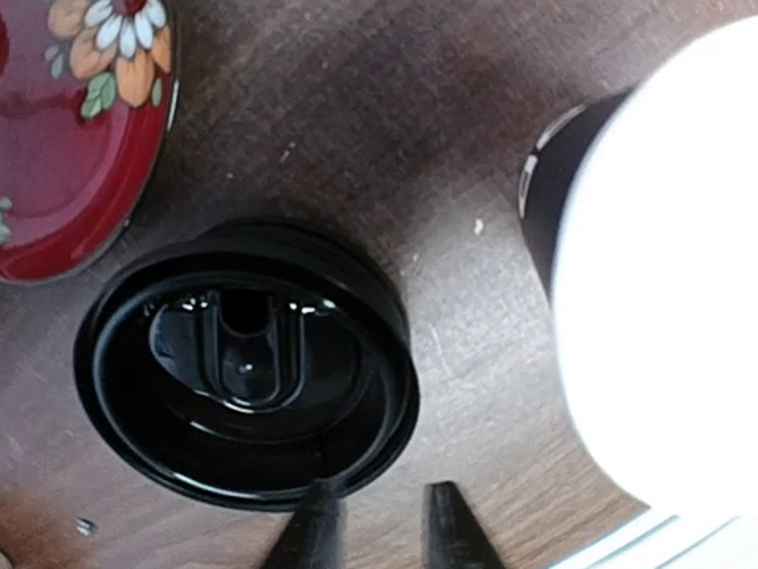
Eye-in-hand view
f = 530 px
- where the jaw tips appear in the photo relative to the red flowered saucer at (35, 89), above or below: below
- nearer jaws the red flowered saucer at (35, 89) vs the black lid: the black lid
